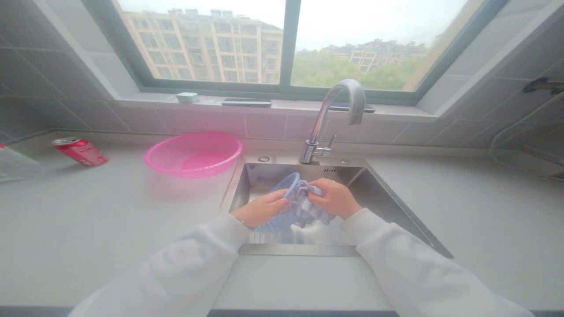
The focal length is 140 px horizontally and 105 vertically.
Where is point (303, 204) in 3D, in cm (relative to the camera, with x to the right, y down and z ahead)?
(6.2, 13.6, 31.0)

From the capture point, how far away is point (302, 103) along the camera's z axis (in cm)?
53.3

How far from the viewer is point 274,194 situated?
0.30 m

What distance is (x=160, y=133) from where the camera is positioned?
1.866 feet

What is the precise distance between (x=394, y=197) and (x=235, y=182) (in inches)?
18.90

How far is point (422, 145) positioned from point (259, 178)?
0.68 m

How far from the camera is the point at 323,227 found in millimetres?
514

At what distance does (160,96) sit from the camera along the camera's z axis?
1.758 ft

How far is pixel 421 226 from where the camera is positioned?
0.33 metres

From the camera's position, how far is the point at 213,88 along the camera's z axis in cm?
57.3

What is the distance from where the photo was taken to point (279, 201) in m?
0.29

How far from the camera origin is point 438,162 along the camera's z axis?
572 mm

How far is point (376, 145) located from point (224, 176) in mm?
593

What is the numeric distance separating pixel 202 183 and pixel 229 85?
20.51 inches

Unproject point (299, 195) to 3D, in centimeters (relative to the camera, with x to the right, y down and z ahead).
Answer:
(5.6, 11.3, 32.7)

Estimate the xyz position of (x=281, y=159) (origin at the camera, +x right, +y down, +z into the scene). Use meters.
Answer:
(0.057, 0.006, 1.371)
